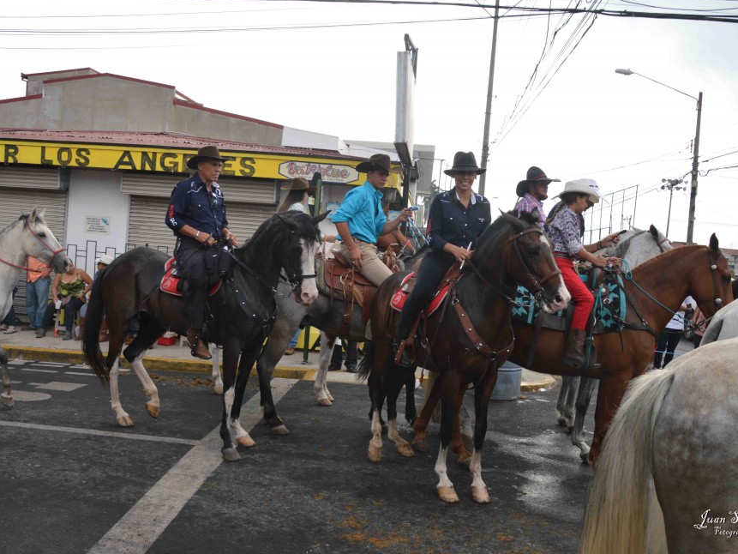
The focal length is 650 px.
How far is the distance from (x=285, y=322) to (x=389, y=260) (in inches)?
59.9

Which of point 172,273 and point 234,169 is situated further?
point 234,169

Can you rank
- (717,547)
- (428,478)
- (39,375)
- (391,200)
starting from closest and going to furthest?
(717,547) < (428,478) < (39,375) < (391,200)

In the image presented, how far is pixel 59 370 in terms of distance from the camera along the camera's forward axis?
9934 millimetres

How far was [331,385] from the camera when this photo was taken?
9.71 m

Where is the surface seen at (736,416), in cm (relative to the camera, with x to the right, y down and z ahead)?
(134, 51, 238)

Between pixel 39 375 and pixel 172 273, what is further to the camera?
pixel 39 375

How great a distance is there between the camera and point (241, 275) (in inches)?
254

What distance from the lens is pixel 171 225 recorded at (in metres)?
6.54

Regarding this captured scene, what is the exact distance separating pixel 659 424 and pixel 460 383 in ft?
9.68

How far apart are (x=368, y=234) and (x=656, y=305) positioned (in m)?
3.16

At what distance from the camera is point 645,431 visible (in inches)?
104

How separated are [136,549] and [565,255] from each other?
440 cm

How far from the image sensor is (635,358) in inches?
239

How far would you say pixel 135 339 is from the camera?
735 cm

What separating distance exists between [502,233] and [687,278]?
2355mm

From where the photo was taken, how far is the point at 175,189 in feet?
21.7

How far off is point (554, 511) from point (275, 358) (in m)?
3.45

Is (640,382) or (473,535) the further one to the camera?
(473,535)

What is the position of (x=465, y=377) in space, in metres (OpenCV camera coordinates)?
(0.81, 0.85, 5.48)

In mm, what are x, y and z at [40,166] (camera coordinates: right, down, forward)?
(-7375, -2474, 14660)

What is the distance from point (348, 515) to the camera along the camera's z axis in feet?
15.8

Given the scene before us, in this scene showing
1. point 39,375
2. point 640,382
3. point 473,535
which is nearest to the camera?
point 640,382
